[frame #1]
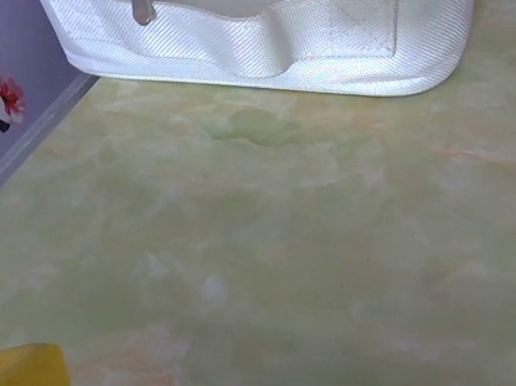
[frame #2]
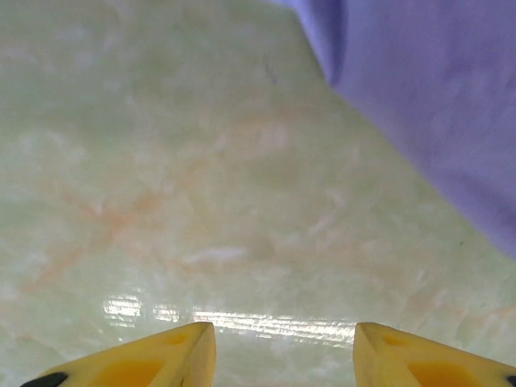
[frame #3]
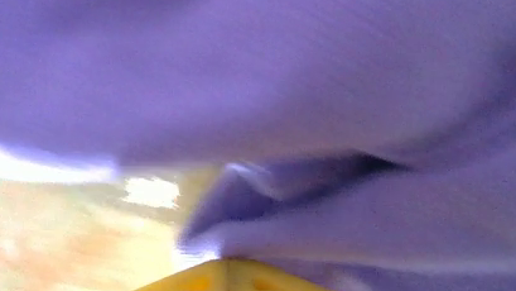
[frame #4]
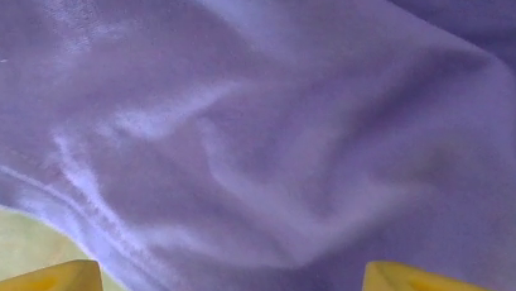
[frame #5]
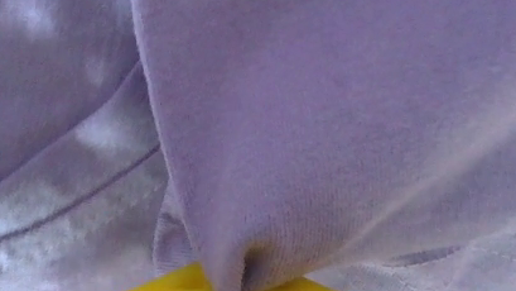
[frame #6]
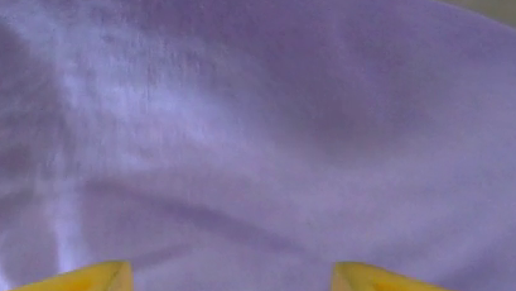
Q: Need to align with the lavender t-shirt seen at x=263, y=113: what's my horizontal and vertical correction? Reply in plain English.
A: That's 0.008 m right and 0.011 m up.
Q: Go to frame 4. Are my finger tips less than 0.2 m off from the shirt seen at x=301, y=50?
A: yes
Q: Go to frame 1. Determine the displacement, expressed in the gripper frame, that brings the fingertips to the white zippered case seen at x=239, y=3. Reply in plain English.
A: 0.034 m left, 0.037 m up and 0.174 m forward, relative to the hand.
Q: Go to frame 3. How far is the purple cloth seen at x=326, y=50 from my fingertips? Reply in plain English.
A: Roughly 0.044 m.
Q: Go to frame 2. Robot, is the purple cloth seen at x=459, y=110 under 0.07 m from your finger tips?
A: no
